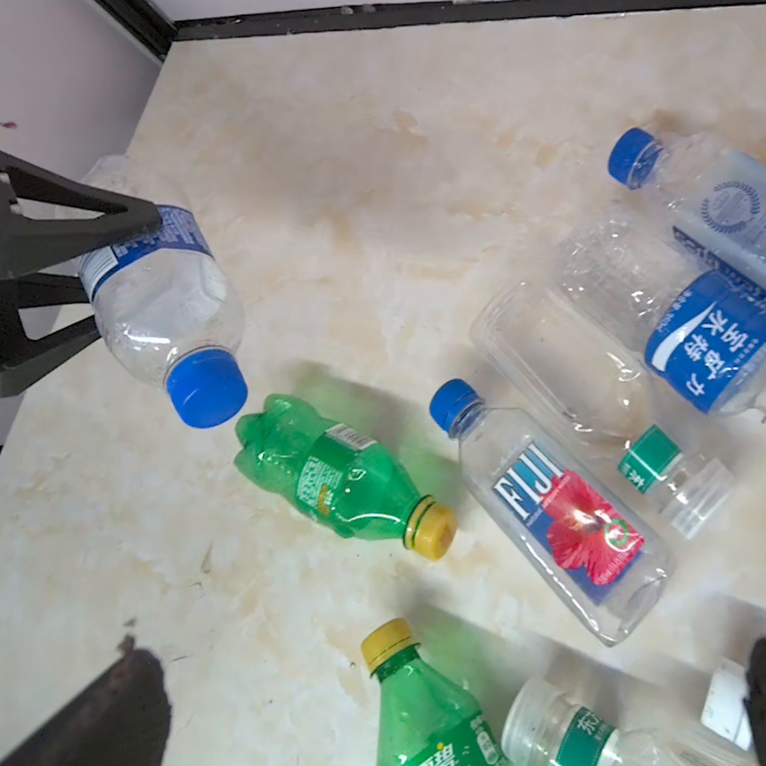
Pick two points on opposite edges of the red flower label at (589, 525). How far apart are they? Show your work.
Physical size: about 4.0 cm
Opposite edges: (558, 563), (609, 503)
Apparent size = sqrt((609 - 558)^2 + (563 - 503)^2) = 79 px
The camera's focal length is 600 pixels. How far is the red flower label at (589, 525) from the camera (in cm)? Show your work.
Depth = focal length * physical size / apparent size = 600 * 4.0 / 79 = 30.4 cm
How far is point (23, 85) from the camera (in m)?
0.612
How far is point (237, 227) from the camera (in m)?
0.548
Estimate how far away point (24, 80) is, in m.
0.614
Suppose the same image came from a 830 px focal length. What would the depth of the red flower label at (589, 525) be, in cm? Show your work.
Depth = focal length * physical size / apparent size = 830 * 4.0 / 79 = 42.0 cm
